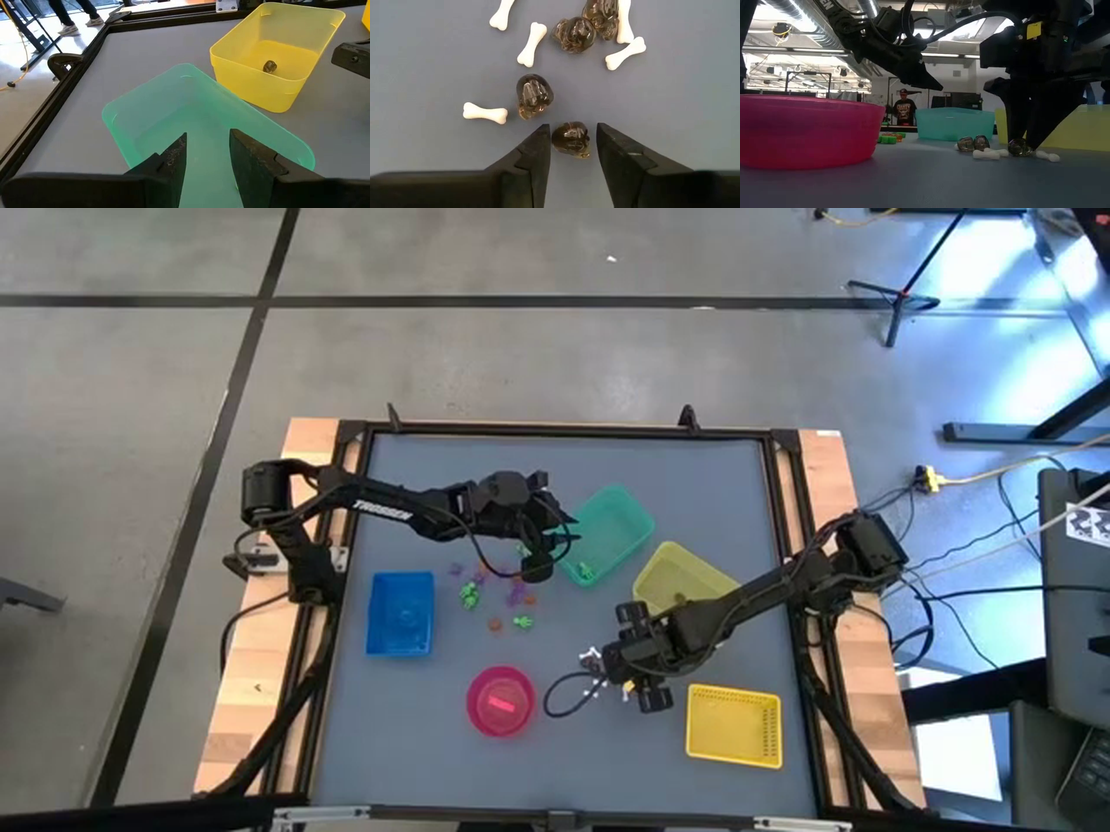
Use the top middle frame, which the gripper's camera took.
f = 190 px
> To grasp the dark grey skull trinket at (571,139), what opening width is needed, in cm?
2.1 centimetres
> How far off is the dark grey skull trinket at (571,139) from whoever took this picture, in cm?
10.2 centimetres
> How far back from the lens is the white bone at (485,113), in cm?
10.7 centimetres
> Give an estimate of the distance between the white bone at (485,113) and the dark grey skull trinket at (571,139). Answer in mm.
50 millimetres
